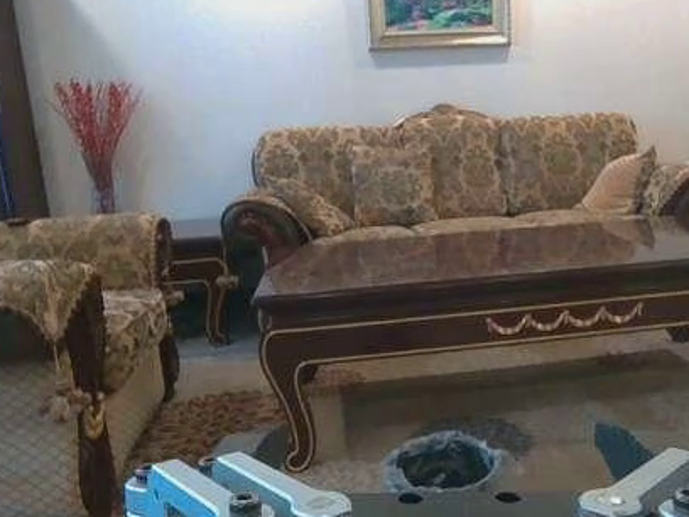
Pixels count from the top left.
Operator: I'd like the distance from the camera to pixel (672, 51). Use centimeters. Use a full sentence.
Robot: Pixel (672, 51) sits 376.1 cm from the camera.
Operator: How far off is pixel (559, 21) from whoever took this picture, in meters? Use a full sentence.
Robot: Pixel (559, 21) appears at a camera distance of 3.716 m.
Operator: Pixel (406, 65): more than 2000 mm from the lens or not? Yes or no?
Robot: Yes
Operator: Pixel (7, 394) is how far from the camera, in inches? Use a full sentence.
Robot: The estimated depth of pixel (7, 394) from the camera is 61.7 in.
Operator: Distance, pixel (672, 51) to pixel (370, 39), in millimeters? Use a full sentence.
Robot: Measured in 3D, the distance from pixel (672, 51) to pixel (370, 39) is 1773 mm.
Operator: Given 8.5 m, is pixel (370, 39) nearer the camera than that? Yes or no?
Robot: Yes
